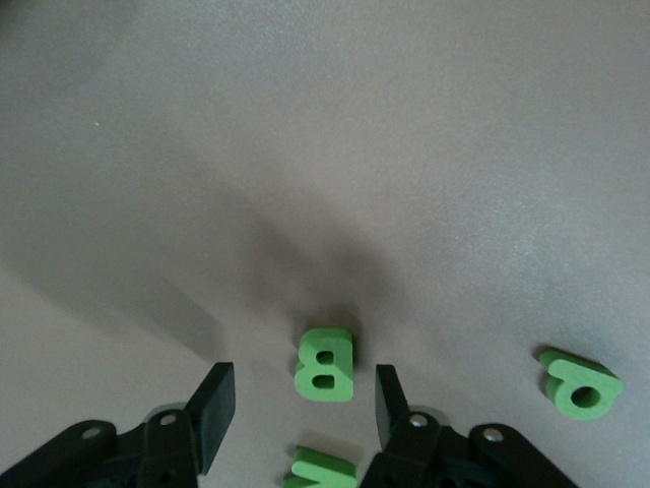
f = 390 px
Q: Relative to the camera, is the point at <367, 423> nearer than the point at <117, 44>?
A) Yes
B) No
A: B
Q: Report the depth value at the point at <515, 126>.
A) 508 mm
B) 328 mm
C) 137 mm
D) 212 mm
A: C
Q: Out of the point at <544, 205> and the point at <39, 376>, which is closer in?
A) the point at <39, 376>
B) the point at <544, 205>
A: B
